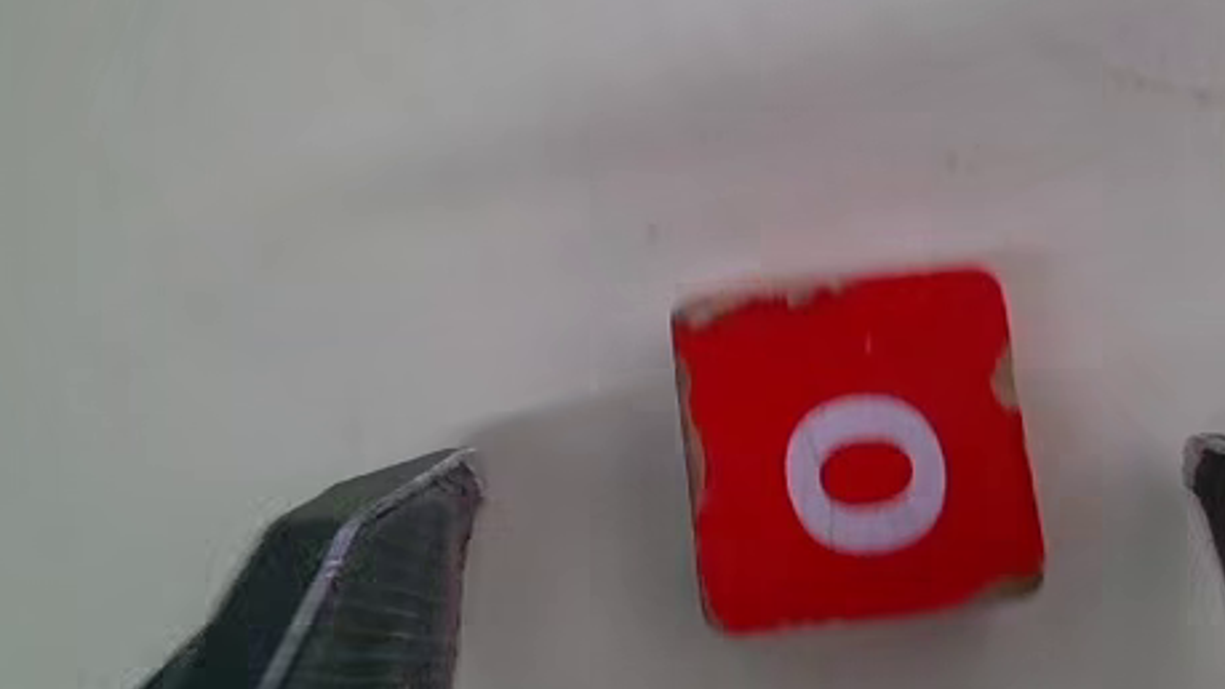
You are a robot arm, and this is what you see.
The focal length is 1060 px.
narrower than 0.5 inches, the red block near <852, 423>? Nope.
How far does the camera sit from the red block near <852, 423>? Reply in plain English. Somewhere near 3.7 inches.
